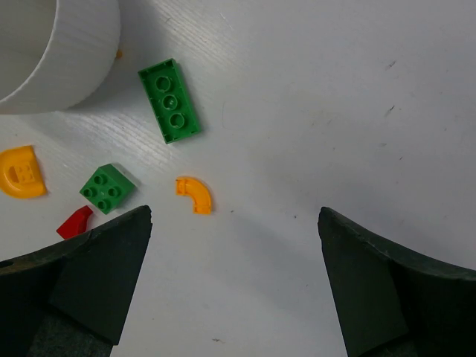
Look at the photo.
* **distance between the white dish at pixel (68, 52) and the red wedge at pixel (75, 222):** 16 centimetres
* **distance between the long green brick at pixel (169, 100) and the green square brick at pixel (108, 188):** 9 centimetres
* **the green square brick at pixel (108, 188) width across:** 3 centimetres
